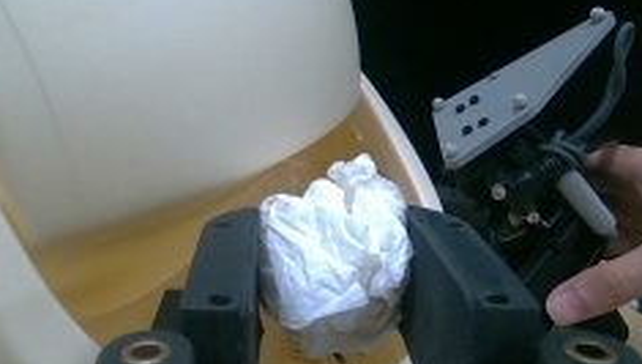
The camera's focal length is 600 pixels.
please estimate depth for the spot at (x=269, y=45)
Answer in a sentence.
It's 10.8 cm away.
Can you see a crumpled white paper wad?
yes
